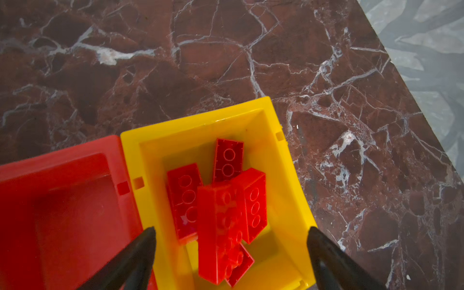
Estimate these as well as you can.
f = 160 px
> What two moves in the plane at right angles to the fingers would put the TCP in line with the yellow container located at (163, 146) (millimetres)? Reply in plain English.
The end effector points straight at the yellow container after shifting 55mm to the left and 25mm up.
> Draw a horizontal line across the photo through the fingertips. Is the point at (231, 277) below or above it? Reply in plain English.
The point at (231, 277) appears below the fingertips in the photo.
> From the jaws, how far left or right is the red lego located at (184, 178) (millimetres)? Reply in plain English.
The left/right gap between the gripper fingers and the red lego located at (184, 178) measures 45mm to the left.
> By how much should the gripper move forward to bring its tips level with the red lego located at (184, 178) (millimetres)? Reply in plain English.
The remaining forward travel before the fingers are even with the red lego located at (184, 178) is 70mm.
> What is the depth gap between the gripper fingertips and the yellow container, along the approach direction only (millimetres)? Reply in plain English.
The gripper's remaining advance to be level with the yellow container is 59mm.
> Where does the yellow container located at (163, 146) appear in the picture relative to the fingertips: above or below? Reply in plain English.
In the picture, the yellow container located at (163, 146) is above the fingertips.
